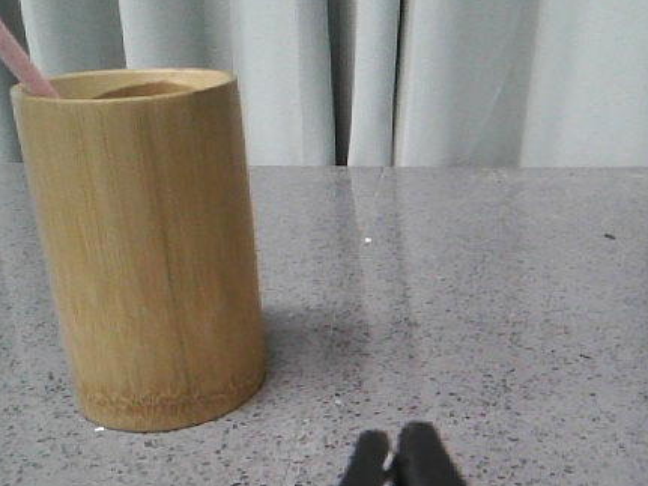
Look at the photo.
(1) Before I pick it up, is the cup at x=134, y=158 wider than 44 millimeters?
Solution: yes
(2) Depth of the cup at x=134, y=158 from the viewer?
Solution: 9.7 inches
